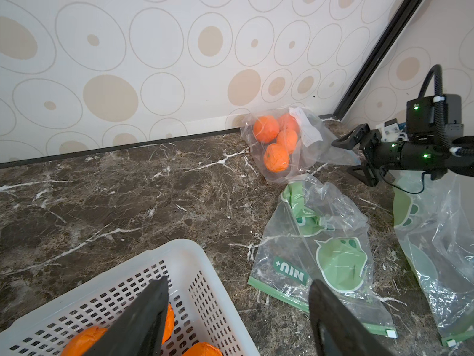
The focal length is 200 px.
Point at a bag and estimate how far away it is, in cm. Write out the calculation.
Location: (288, 137)
Endpoints: (290, 107), (305, 168)
Size in pixels = sqrt((305 - 290)^2 + (168 - 107)^2) = 63 px
True size: about 17.3 cm
Depth = focal length * true size / size in pixels = 200 * 17.3 / 63 = 54.9 cm
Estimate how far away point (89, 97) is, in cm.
42.1
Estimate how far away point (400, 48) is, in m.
0.592
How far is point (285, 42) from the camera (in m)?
0.514
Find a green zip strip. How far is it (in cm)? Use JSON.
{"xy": [284, 298], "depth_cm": 36.2}
